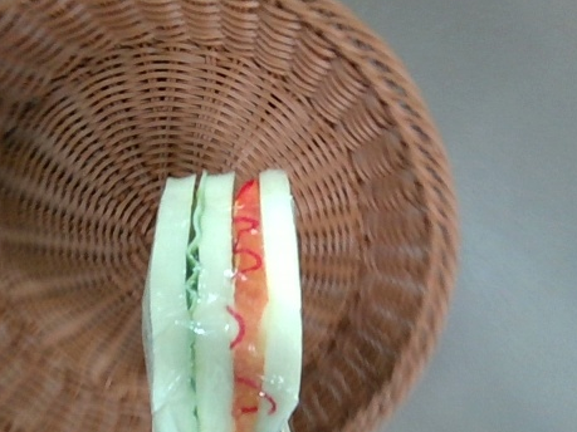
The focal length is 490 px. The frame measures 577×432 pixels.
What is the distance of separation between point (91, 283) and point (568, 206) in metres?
0.297

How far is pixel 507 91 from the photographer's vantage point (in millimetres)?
293

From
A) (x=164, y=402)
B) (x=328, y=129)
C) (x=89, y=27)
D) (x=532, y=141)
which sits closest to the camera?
(x=164, y=402)

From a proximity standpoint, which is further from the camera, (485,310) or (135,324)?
(485,310)

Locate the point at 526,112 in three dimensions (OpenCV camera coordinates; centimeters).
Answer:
(14.1, -6.1, 29.5)

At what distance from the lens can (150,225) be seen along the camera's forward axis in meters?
0.283

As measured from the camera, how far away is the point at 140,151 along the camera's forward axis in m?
0.275

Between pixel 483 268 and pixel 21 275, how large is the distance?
0.930 feet

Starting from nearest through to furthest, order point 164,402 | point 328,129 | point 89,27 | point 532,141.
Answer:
1. point 164,402
2. point 89,27
3. point 328,129
4. point 532,141

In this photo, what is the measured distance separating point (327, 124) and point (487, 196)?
0.364 feet

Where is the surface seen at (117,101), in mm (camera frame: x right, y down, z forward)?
(-93, -62, 269)

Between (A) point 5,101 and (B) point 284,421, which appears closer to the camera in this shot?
(B) point 284,421

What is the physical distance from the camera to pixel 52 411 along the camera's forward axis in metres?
0.278

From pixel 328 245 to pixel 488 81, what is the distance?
13.4 cm

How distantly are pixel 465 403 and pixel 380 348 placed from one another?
0.107 meters

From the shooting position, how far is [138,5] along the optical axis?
0.239m

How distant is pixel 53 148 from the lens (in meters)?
0.271

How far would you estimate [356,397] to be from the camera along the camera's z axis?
269mm

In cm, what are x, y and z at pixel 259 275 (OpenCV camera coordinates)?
(-0.8, 1.7, 13.8)

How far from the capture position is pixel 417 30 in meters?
0.284

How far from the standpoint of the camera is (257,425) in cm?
13.0

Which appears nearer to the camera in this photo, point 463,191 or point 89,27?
point 89,27

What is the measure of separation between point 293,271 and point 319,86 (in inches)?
5.68
